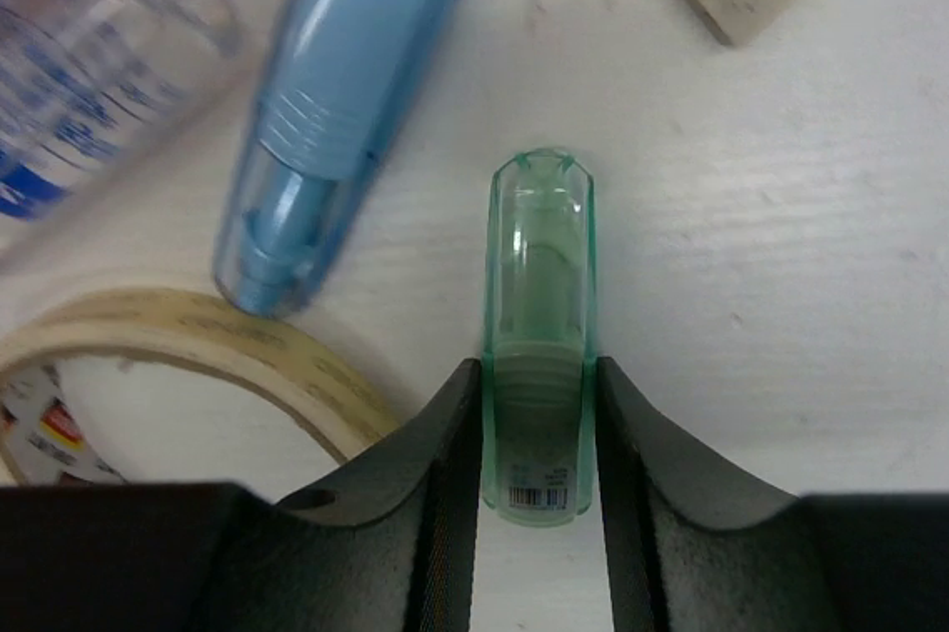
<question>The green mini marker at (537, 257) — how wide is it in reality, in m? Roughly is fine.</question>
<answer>My estimate is 0.02 meters.</answer>
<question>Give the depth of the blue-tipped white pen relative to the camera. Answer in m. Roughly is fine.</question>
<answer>Roughly 0.11 meters.</answer>
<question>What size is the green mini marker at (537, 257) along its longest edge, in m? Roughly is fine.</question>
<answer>It's 0.08 meters long.</answer>
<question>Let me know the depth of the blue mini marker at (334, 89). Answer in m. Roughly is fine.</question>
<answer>Maybe 0.12 meters.</answer>
